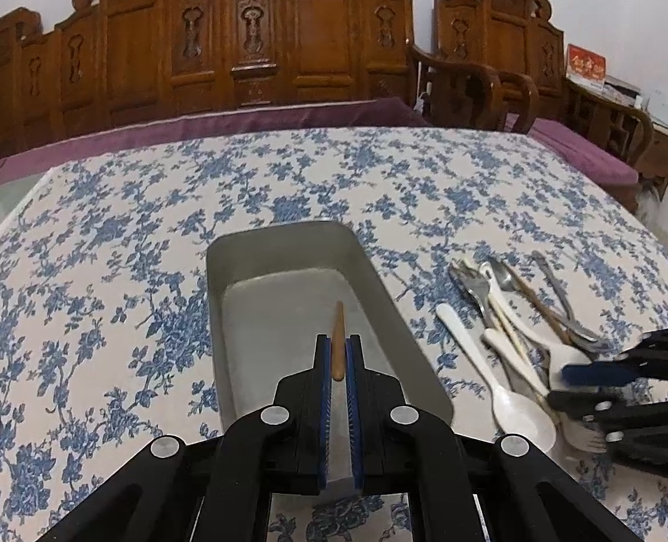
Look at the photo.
Query: In this image, which is closer: the spot at (444, 396) or the worktop at pixel (109, 270)?
Result: the spot at (444, 396)
Query: what's the real distance the spot at (566, 236) to the worktop at pixel (109, 270)
Report lengths in inches.
Result: about 21.8 inches
Query: What is the depth value of the spot at (606, 111)? Report lengths in inches.
Result: about 40.9 inches
